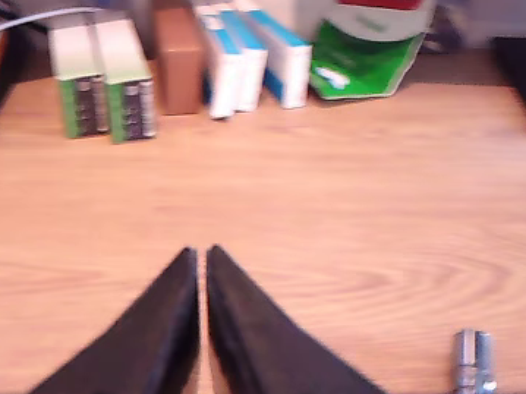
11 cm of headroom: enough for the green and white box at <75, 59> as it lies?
Yes
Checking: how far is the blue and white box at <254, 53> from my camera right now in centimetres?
49.7 cm
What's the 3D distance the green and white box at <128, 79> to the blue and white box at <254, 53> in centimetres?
10.2 cm
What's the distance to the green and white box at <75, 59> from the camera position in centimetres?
49.1 cm
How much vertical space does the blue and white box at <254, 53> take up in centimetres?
5.1 cm
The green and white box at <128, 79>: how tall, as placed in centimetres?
5.0 cm
